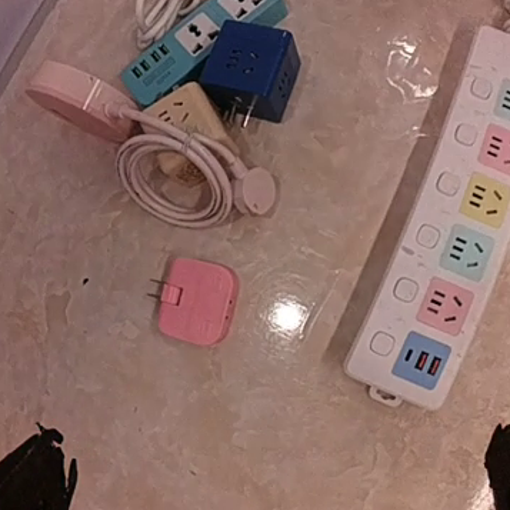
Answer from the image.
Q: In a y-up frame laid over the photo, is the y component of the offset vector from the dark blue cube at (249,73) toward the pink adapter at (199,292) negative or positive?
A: negative
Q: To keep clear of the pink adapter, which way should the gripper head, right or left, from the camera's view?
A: right
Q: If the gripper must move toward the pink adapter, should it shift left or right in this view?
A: left
